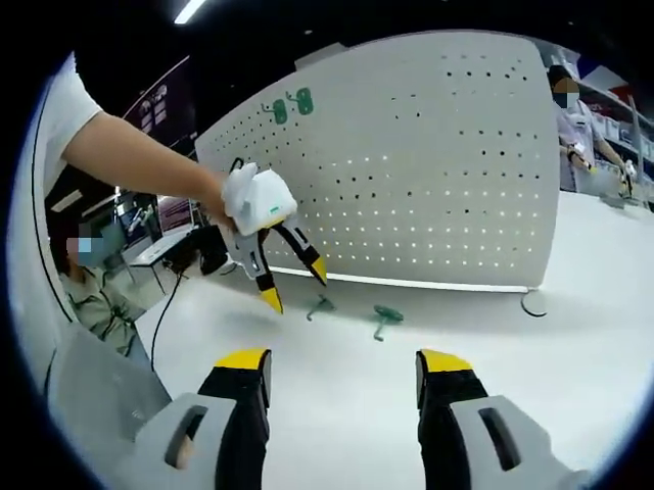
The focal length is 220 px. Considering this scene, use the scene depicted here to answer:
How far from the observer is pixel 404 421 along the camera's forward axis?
151 mm

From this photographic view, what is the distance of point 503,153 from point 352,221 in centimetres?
24.2

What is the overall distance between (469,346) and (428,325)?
0.065m

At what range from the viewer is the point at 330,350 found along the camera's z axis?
10.12 inches

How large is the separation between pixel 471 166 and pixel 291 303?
13.68 inches

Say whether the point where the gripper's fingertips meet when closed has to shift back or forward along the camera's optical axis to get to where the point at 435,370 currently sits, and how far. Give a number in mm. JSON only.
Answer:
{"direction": "back", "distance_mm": 49}

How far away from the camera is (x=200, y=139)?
0.406 m

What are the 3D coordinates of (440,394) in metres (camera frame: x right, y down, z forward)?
(0.038, 0.053, 0.061)

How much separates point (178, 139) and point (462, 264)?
0.852 m

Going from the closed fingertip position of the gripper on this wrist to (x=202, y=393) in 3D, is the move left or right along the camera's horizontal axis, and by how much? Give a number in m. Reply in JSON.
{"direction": "left", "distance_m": 0.064}

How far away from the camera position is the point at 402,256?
1.061 ft

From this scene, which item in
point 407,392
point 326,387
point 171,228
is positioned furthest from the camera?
point 171,228

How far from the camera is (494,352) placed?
184 mm

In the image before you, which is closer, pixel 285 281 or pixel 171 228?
pixel 285 281

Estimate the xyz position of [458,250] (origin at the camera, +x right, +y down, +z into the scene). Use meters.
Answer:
(0.169, -0.001, 0.275)

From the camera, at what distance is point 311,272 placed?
32.4 cm

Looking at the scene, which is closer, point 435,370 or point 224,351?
point 435,370

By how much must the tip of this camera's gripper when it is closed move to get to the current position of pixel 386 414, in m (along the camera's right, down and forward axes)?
(0.035, 0.104, 0.035)

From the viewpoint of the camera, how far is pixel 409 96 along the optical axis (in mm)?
206

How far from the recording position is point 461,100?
0.179m

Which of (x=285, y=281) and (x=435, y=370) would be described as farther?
(x=285, y=281)

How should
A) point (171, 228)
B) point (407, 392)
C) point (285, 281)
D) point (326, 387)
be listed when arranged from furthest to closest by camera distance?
point (171, 228) > point (285, 281) > point (326, 387) > point (407, 392)

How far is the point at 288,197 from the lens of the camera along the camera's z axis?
0.752 ft

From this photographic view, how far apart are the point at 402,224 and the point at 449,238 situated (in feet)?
0.232

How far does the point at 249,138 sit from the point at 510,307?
1.701 feet

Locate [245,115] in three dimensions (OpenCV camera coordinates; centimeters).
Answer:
(-17.6, -25.5, 32.0)

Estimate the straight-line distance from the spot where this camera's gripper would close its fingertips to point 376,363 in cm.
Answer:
12.6
